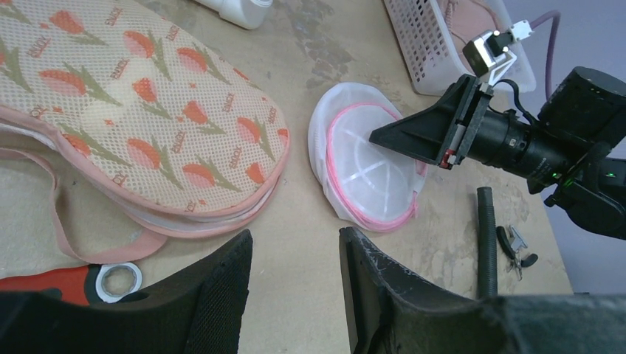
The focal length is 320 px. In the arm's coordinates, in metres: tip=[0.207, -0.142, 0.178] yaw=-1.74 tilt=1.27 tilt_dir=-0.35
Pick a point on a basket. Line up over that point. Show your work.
Basket: at (435, 66)
Spot straight below the gripper: (210, 268)
Offset right in the picture ≈ 0.281 m
Offset up in the picture ≈ 0.309 m
Picture right, in the arm's axes = (cos(yaw), sin(yaw)) = (cos(-1.74), sin(-1.74)) = (-0.168, -0.986)
Picture up, in the arm's axes = (-sin(yaw), cos(yaw)) = (0.986, -0.168)
Move = offset right × picture right + offset up × picture up = 0.281 × (-0.168, -0.986) + 0.309 × (0.986, -0.168) = (0.257, -0.329) m
Target = tip + move = (0.207, -0.142) + (0.257, -0.329) = (0.464, -0.471) m
Distance to move = √(0.257² + (-0.329)²) = 0.417 m
Lined up already (within 0.02 m)? 0.417 ≥ 0.02, so no
